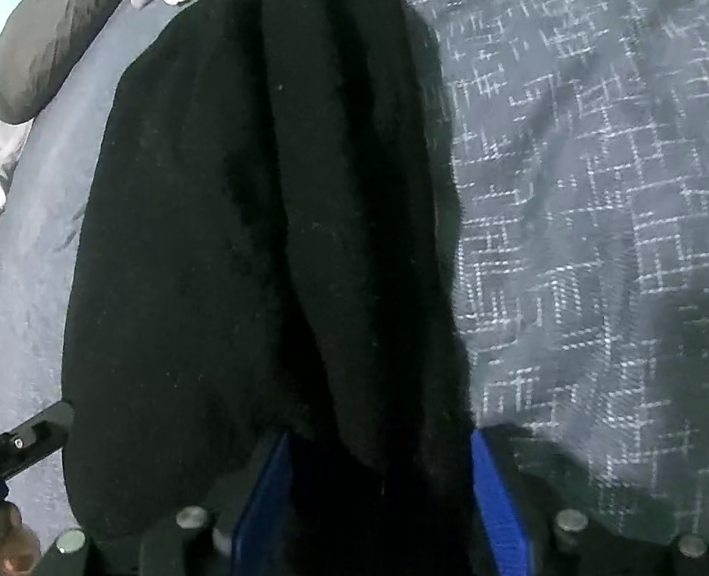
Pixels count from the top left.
- camera-nearest of the spot at pixel (198, 450) and the spot at pixel (514, 537): The spot at pixel (514, 537).
- distance camera to the spot at pixel (95, 515): 14.5 centimeters.
- closer to viewer the spot at pixel (498, 96) vs the spot at pixel (522, 405): The spot at pixel (522, 405).
- lens-to-spot at pixel (617, 279) distance: 10.2 centimeters.
- camera-to-spot at pixel (600, 149) distance: 11.1 centimeters.
